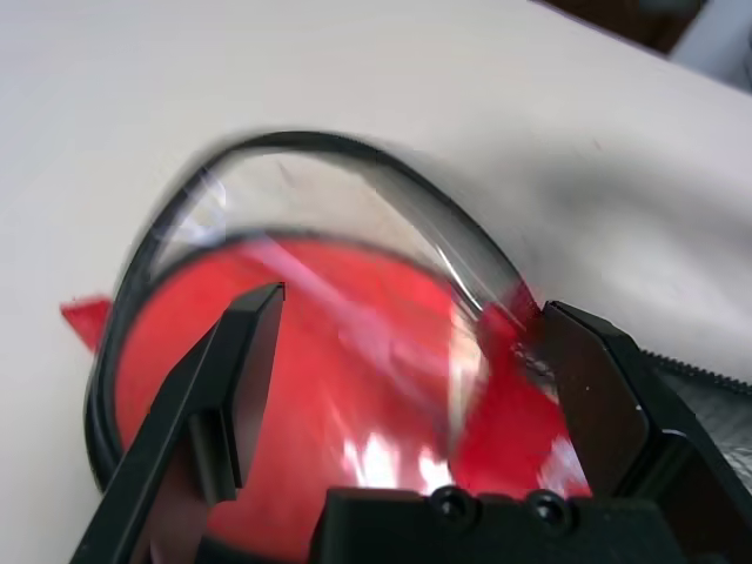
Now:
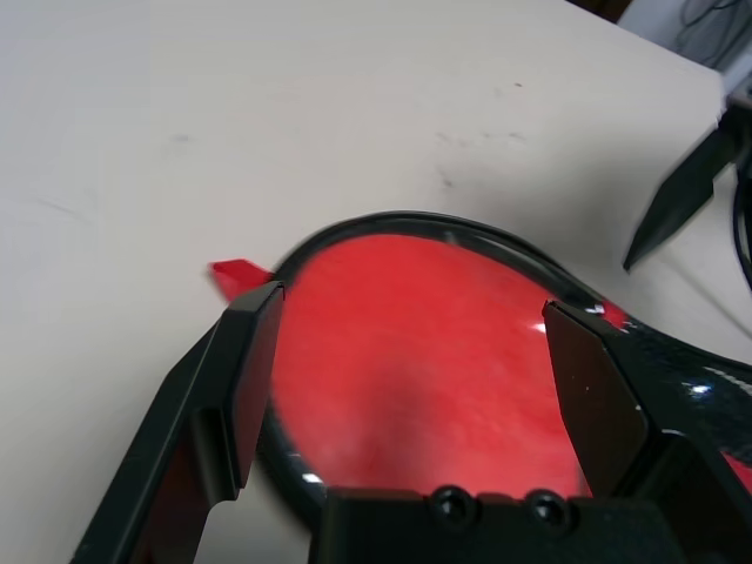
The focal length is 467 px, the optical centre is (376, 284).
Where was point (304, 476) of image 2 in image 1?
hidden
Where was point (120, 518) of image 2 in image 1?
on the gripper
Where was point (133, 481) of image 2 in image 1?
on the gripper
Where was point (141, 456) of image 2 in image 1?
on the gripper
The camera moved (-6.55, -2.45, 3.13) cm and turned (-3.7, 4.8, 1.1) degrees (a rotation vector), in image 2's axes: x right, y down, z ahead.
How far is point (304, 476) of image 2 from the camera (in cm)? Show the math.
Match in image 1: hidden, so can't triangulate
Depth ≈ 16.6 cm
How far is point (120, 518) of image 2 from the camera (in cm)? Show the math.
Match in image 1: it moves with the camera, so can't triangulate
Depth ≈ 6.0 cm
